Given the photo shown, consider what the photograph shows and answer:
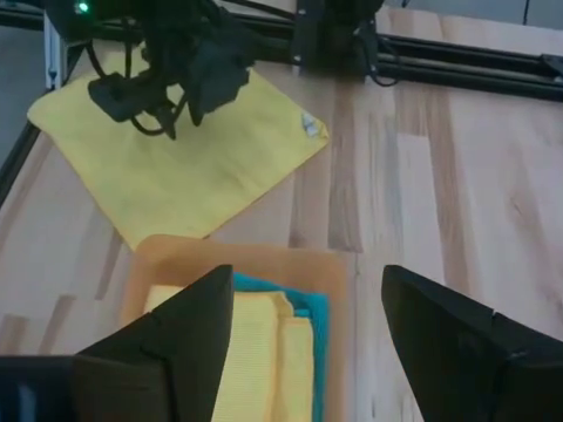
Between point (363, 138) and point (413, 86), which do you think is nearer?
point (363, 138)

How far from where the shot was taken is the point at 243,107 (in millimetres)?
509

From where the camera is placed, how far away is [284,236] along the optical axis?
0.427 meters

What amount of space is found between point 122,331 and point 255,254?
0.305 meters

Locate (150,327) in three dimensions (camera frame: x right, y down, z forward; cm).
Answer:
(-2.3, 2.1, 6.7)

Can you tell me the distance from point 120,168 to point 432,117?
42.1 centimetres

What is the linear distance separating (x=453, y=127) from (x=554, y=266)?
0.216m

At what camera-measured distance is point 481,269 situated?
16.94 inches

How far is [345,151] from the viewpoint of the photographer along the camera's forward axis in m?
0.491

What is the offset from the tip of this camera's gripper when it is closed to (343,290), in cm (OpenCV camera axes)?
(5.7, 6.4, 29.3)

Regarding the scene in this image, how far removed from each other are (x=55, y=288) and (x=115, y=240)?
0.073m

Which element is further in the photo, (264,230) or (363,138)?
(363,138)

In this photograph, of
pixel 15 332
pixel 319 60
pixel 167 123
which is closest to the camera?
pixel 15 332

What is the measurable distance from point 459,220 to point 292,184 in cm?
20.4

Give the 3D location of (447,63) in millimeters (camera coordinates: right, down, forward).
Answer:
(257, -228, 592)

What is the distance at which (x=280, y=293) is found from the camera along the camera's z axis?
14.15 inches

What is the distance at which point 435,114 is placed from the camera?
541mm

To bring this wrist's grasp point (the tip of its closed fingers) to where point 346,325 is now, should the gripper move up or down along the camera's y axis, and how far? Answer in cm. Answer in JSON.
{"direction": "down", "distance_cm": 9.7}

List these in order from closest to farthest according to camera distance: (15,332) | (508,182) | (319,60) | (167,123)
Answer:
(15,332) → (167,123) → (508,182) → (319,60)

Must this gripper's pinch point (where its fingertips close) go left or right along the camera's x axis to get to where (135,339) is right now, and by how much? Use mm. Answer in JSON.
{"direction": "left", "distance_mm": 32}

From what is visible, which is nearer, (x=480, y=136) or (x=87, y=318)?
(x=87, y=318)

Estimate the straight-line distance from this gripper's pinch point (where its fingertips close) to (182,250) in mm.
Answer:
280

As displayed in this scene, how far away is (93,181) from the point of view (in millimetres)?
434

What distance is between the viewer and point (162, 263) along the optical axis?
38.3 centimetres

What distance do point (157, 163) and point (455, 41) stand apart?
0.516m

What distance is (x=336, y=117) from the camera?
20.43 inches

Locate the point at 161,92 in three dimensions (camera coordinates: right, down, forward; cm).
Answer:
(-12.1, -11.9, 37.8)
